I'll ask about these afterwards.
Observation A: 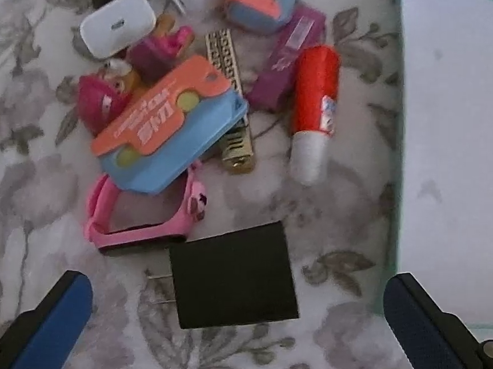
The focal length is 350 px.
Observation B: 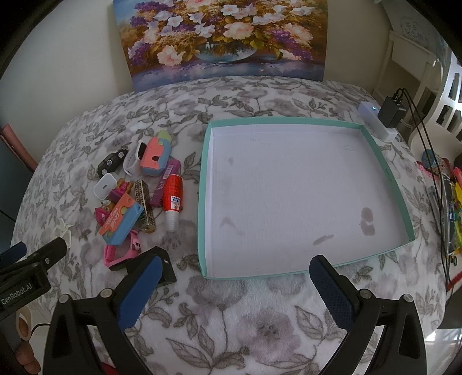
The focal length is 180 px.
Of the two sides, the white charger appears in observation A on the left.
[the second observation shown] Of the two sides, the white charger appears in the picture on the right.
